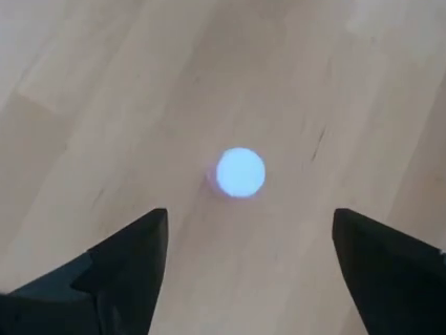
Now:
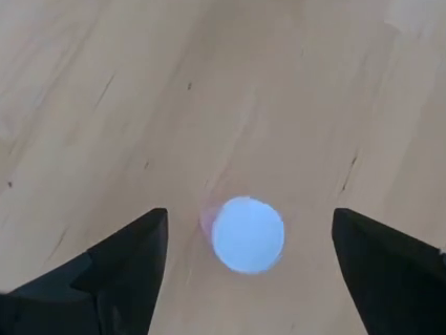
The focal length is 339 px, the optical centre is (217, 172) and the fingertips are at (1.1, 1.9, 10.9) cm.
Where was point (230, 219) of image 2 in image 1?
[229, 162]
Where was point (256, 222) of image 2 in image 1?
[247, 164]
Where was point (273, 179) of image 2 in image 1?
[260, 146]
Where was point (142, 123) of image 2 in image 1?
[160, 107]
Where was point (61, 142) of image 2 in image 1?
[100, 123]
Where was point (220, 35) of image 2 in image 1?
[219, 42]
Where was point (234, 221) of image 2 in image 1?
[231, 162]
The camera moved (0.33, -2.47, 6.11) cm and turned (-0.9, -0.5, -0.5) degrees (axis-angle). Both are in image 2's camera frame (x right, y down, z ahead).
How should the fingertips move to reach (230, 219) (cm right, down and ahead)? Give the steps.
Same point in image 1: (229, 162)
Lens distortion: small
With the camera's turn undone = (229, 162) rotated by (0.9, 0.5, 0.5) degrees = (232, 157)
Disparity in y = 157 − 219 = -62 px
Pixels from centre = 157 − 172 = -15 px
Depth = (focal length × move down − pixels from centre × move ahead) / disparity = (339 × (-2.47) − (-15) × 6.11) / (-62) = (-837.33 − (-91.65)) / (-62) = -745.68 / (-62) = 12.0 cm
Right of the camera = (x − centre x) × depth / focal length = (230 − 217) × 12.0 / 339 = 0.5 cm
Down from the camera = (y − centre y) × depth / focal length = (219 − 172) × 12.0 / 339 = 1.7 cm
From the fingertips = (right, down, depth) − fingertips = (0.5, 1.7, 12.0) − (1.1, 1.9, 10.9) = (-0.6, -0.2, 1.1) cm
Is that point where the fingertips would close? maybe
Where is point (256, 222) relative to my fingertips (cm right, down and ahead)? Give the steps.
Same point in image 1: (247, 164)
Lens distortion: small
With the camera's turn undone = (247, 164) rotated by (0.9, 0.5, 0.5) degrees = (250, 159)
Disparity in y = 159 − 222 = -63 px
Pixels from centre = 159 − 172 = -13 px
Depth = (focal length × move down − pixels from centre × move ahead) / disparity = (339 × (-2.47) − (-13) × 6.11) / (-63) = (-837.33 − (-79.43)) / (-63) = -757.9 / (-63) = 12.0 cm
Right of the camera = (x − centre x) × depth / focal length = (256 − 217) × 12.0 / 339 = 1.4 cm
Down from the camera = (y − centre y) × depth / focal length = (222 − 172) × 12.0 / 339 = 1.8 cm
From the fingertips = (right, down, depth) − fingertips = (1.4, 1.8, 12.0) − (1.1, 1.9, 10.9) = (0.3, -0.1, 1.1) cm
Is that point where the fingertips would close? maybe
